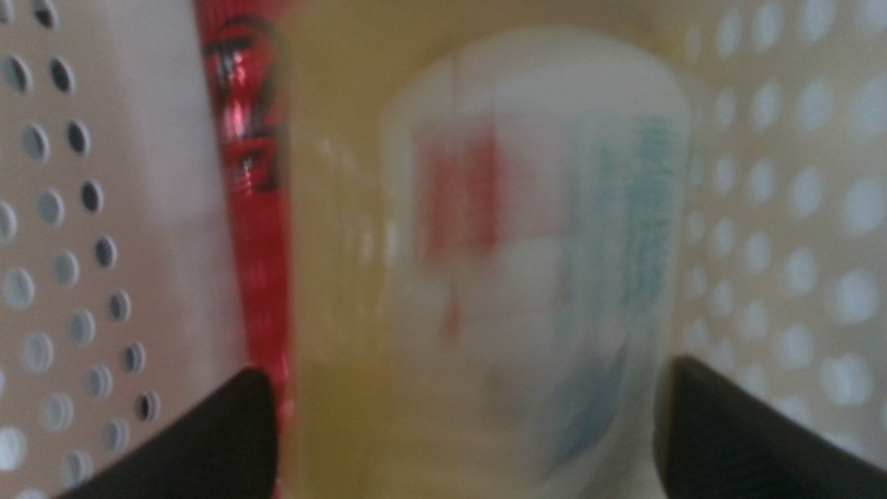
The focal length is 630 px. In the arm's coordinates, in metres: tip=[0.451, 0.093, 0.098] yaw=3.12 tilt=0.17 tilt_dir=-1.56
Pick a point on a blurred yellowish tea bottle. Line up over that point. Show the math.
Blurred yellowish tea bottle: pixel (485, 250)
Spot straight below the gripper: (461, 282)
Offset right in the picture ≈ 0.009 m
Offset up in the picture ≈ 0.010 m
Picture right, in the arm's axes = (cos(yaw), sin(yaw)) = (cos(3.12), sin(3.12)) = (-1.000, 0.022)
Picture up, in the arm's axes = (-sin(yaw), cos(yaw)) = (-0.022, -1.000)
Move = offset right · picture right + offset up · picture up = 0.009 · (-1.000, 0.022) + 0.010 · (-0.022, -1.000) = (-0.009, -0.010) m
New position = tip + move = (0.451, 0.093) + (-0.009, -0.010) = (0.442, 0.083) m
Distance to move = √((-0.009)² + (-0.010)²) = 0.013 m
Lined up before moving (within 0.02 m)? 0.013 < 0.02, so yes
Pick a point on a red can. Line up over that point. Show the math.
Red can: pixel (243, 167)
Spot straight below the gripper: (461, 282)
Offset right in the picture ≈ -0.067 m
Offset up in the picture ≈ 0.041 m
Picture right, in the arm's axes = (cos(yaw), sin(yaw)) = (cos(3.12), sin(3.12)) = (-1.000, 0.022)
Picture up, in the arm's axes = (-sin(yaw), cos(yaw)) = (-0.022, -1.000)
Move = offset right · picture right + offset up · picture up = -0.067 · (-1.000, 0.022) + 0.041 · (-0.022, -1.000) = (0.066, -0.042) m
New position = tip + move = (0.451, 0.093) + (0.066, -0.042) = (0.517, 0.051) m
Distance to move = √(0.066² + (-0.042)²) = 0.078 m
Lined up before moving (within 0.02 m)? 0.078 ≥ 0.02, so no
